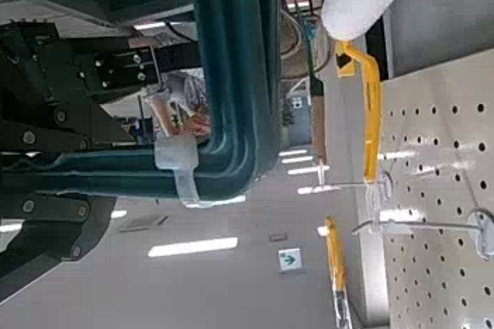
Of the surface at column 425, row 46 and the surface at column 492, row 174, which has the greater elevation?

The one that's higher is the surface at column 492, row 174.

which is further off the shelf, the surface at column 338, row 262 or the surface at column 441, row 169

The one that's higher is the surface at column 338, row 262.

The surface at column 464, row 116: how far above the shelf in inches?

Relative to the shelf, the height of the surface at column 464, row 116 is 1.2 inches.

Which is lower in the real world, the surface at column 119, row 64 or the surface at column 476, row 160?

Of the surface at column 119, row 64 and the surface at column 476, row 160, the surface at column 476, row 160 is lower.

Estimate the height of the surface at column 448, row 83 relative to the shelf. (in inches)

The surface at column 448, row 83 is 1.2 inches above the shelf.

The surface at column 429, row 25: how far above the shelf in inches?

Measured up from the shelf, the surface at column 429, row 25 is at 0.0 inches.

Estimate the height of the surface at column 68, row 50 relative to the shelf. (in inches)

Measured up from the shelf, the surface at column 68, row 50 is at 12.6 inches.

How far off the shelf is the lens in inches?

The camera is 7.2 inches above the shelf.

